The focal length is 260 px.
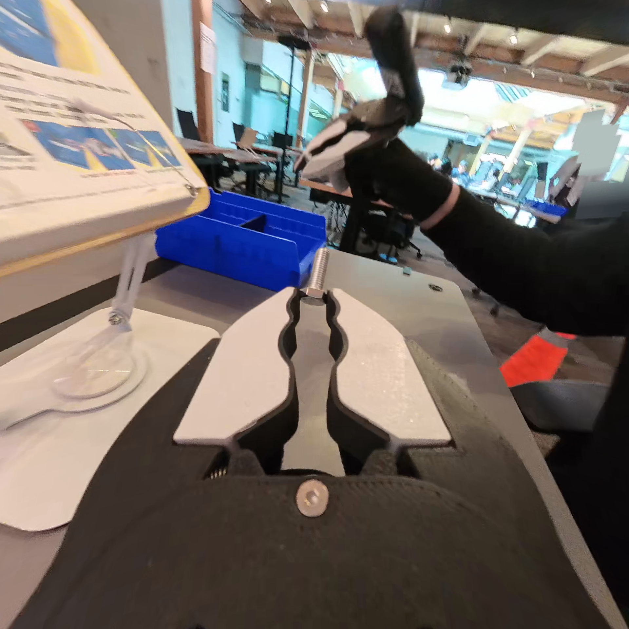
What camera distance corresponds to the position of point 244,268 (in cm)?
45.9

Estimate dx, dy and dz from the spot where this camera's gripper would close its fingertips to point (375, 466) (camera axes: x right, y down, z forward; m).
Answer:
(0.013, 0.043, -0.086)

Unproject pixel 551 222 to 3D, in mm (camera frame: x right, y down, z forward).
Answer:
(2564, -999, 2859)

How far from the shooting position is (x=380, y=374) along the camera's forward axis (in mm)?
80

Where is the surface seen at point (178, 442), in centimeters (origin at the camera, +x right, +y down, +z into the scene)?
(-3.2, 3.0, 6.2)

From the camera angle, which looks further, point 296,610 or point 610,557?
point 610,557

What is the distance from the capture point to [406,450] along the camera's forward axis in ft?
0.20

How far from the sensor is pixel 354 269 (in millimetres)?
627

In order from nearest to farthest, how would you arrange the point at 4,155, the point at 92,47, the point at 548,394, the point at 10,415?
1. the point at 4,155
2. the point at 10,415
3. the point at 92,47
4. the point at 548,394

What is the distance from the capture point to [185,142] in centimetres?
253.2

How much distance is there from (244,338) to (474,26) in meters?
6.76

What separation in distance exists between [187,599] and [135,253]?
0.30 metres

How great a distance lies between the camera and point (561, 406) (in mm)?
356

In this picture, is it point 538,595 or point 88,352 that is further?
point 88,352

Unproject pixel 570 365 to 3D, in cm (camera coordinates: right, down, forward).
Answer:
(181.7, 36.2, 187.5)

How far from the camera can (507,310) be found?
2.49 meters

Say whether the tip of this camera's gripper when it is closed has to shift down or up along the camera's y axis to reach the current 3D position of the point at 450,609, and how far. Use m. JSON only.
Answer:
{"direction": "down", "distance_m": 0.052}

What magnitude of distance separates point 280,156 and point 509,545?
4.53 m

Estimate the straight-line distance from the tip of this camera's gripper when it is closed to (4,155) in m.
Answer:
0.19

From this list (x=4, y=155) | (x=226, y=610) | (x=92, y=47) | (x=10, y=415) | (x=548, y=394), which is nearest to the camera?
(x=226, y=610)

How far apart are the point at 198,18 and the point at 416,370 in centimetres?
493.0

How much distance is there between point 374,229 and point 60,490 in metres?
2.28

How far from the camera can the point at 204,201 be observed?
0.967 ft

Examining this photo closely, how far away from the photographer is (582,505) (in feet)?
0.86

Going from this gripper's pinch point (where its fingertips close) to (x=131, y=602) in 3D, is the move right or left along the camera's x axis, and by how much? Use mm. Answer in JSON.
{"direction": "left", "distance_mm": 26}

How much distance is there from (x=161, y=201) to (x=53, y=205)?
6.5 centimetres

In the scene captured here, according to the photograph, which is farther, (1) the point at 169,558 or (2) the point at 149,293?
(2) the point at 149,293
